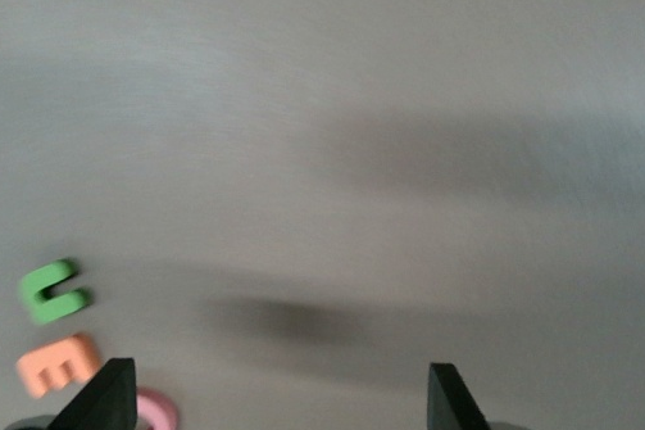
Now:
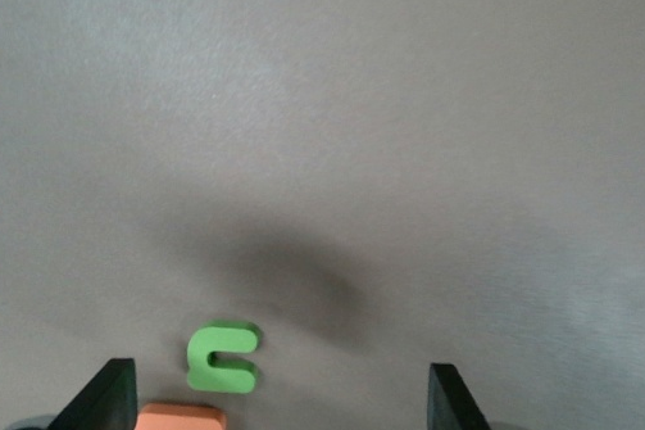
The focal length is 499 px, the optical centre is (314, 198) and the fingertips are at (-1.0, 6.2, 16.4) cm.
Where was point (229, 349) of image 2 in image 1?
[46, 282]
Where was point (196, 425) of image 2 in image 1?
[63, 348]
